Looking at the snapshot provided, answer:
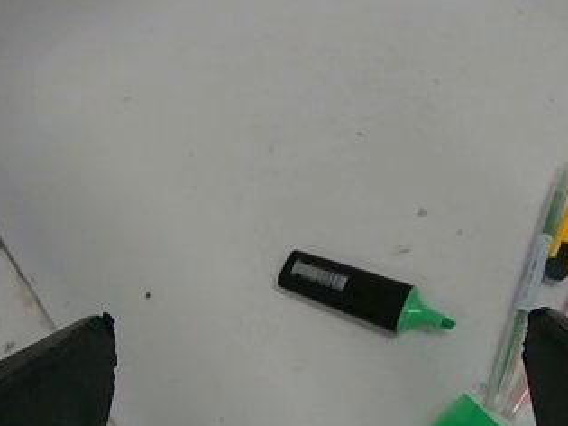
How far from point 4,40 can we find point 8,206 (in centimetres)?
15.2

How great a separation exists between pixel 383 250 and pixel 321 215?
0.04 m

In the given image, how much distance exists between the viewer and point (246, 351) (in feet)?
1.28

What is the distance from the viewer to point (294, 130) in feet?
1.51

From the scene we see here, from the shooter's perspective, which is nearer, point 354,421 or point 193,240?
point 354,421

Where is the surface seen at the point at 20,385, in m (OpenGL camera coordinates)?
(-0.039, -0.026, -0.108)

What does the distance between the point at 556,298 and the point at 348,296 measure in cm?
11.2

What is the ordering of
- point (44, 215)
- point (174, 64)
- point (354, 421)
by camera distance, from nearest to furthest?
1. point (354, 421)
2. point (44, 215)
3. point (174, 64)

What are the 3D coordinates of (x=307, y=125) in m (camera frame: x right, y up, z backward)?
(0.016, 0.056, -0.461)

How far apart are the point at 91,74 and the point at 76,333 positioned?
0.41 meters

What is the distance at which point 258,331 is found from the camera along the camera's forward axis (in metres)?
0.39

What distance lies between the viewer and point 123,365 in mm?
399

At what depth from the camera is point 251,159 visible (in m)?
0.46

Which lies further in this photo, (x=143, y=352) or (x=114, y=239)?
(x=114, y=239)

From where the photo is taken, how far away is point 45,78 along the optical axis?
0.52m

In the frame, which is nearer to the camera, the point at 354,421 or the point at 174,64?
the point at 354,421

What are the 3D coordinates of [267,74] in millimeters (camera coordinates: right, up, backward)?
(-10, 93, -489)

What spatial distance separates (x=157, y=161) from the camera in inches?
18.40

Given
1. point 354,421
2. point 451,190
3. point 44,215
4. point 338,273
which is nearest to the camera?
point 354,421

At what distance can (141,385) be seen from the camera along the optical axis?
39.0 cm

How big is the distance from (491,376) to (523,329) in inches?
1.19

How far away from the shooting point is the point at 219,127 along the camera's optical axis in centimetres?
47.3

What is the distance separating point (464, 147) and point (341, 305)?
131 mm
